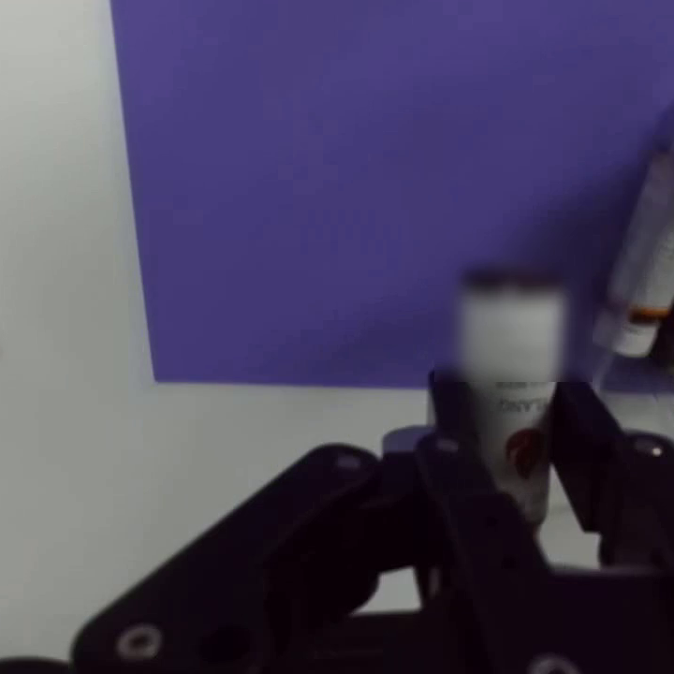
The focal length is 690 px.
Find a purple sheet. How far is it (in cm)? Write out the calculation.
Pixel: (380, 143)
Edges: (134, 193), (636, 193)
Apparent span = 636 - 134 = 502 px
Actual span ≈ 18.1 cm
Distance = focal length · actual span / apparent span = 690 · 18.1 / 502 = 24.9 cm
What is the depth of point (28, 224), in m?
0.248
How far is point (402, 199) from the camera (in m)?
0.250
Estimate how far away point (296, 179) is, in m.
0.244
